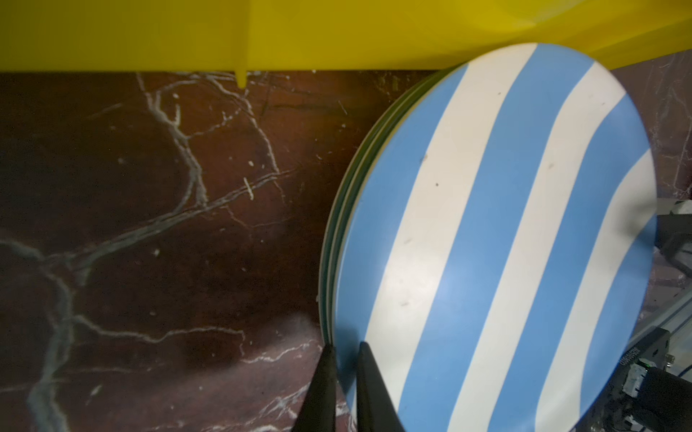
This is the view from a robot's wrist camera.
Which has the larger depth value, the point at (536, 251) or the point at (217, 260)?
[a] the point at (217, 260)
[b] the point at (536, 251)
[b] the point at (536, 251)

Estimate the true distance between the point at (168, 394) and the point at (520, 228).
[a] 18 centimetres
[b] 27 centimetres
[a] 18 centimetres

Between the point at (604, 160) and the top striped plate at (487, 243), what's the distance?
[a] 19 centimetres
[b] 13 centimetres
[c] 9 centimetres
[c] 9 centimetres

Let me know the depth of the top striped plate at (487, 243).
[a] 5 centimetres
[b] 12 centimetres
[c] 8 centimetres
[b] 12 centimetres

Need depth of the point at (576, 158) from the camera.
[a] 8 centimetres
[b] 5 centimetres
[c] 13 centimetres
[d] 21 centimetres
[c] 13 centimetres

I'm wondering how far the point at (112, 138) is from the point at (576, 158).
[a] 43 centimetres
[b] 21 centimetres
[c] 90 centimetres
[b] 21 centimetres

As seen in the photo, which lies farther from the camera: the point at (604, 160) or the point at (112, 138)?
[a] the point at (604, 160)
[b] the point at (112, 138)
[a] the point at (604, 160)

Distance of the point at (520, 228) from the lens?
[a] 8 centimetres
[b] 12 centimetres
[b] 12 centimetres

